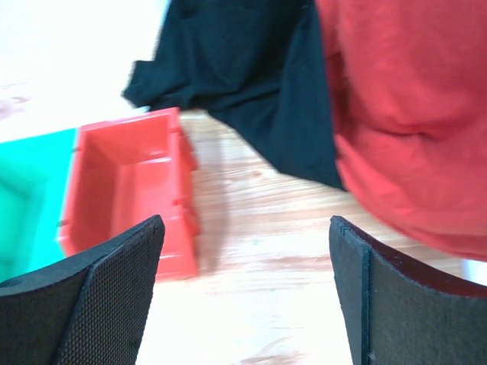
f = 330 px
Q1. Counting pixel columns from the left edge, does the red plastic bin at (134, 161) come before the middle column?
1. no 2. yes
A1. 2.

Q2. To slide the red plastic bin at (134, 161) away from the centre of the photo, which side of it should I push, right or left?
1. left 2. right
A2. 2.

